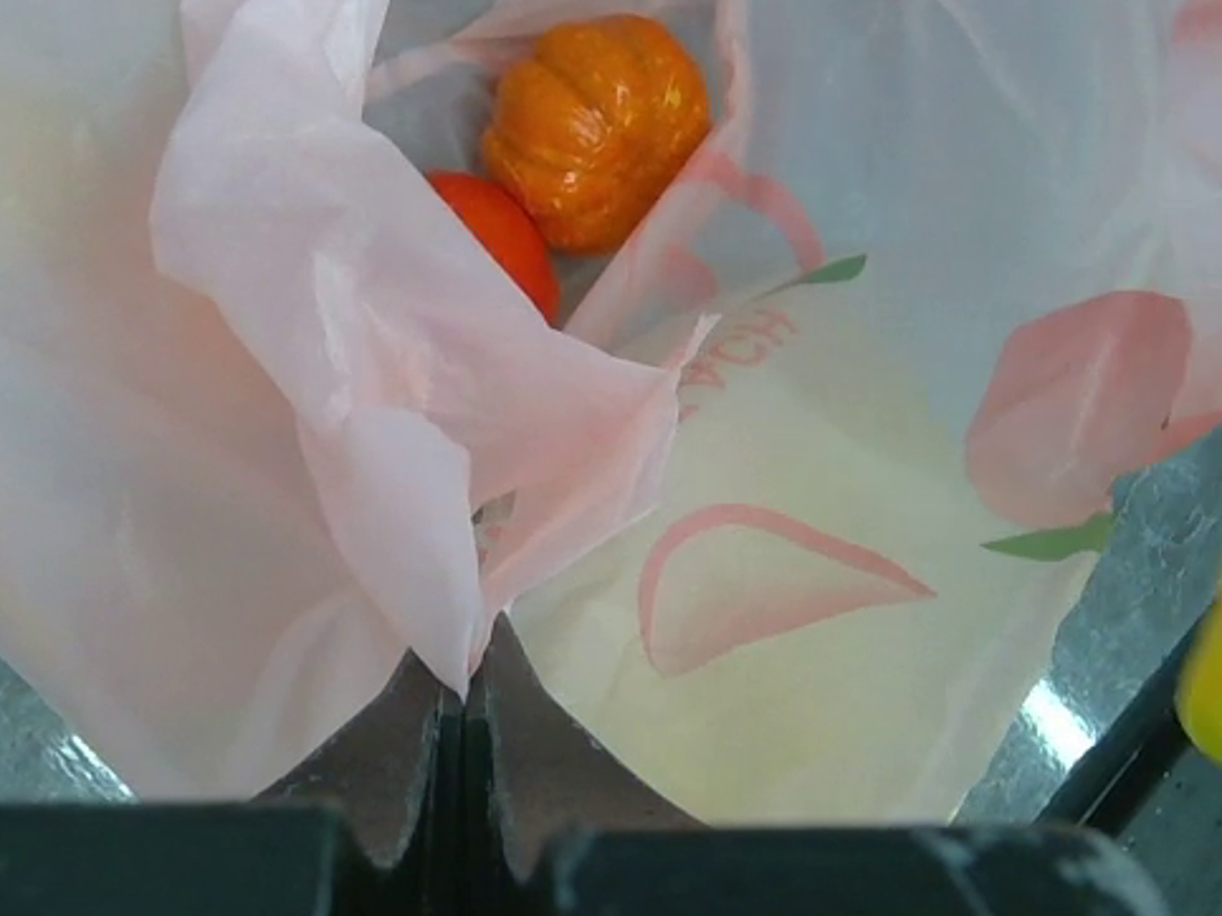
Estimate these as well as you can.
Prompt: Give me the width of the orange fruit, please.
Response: 2.9 inches

